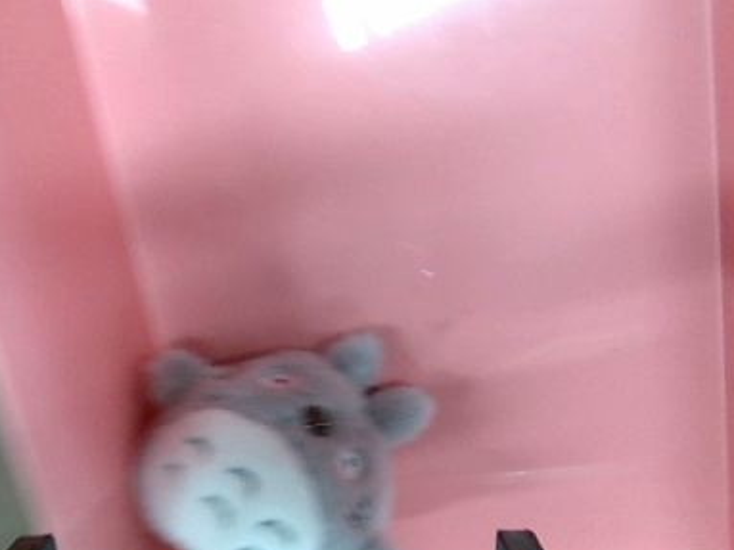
Moving the plush toy over to the pink bin @ (549,98) requires a horizontal shift in the frame to the right.
Considering only the image's vertical axis, the way the pink bin @ (549,98) lies from the plush toy is up.
